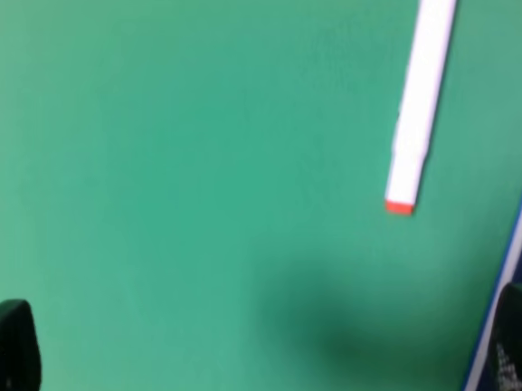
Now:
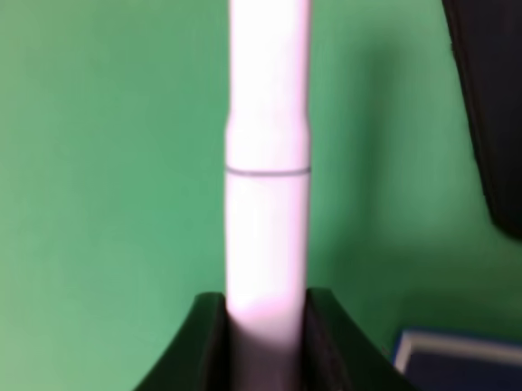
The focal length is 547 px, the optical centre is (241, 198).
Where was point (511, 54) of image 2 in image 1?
out of view
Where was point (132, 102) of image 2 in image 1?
out of view
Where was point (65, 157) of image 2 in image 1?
[302, 0]
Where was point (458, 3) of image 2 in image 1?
out of view
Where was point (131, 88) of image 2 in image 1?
out of view
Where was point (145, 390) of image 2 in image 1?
on the gripper
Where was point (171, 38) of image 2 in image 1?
out of view
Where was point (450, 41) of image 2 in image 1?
out of view
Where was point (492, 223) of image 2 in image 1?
out of view
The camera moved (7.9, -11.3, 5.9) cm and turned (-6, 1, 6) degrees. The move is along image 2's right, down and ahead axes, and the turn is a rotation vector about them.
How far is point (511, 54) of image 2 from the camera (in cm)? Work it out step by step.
Match in image 1: out of view, so can't triangulate
Depth by eye: about 18.8 cm
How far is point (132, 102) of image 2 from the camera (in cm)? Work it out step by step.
Match in image 1: out of view, so can't triangulate
Depth by eye: about 19.7 cm
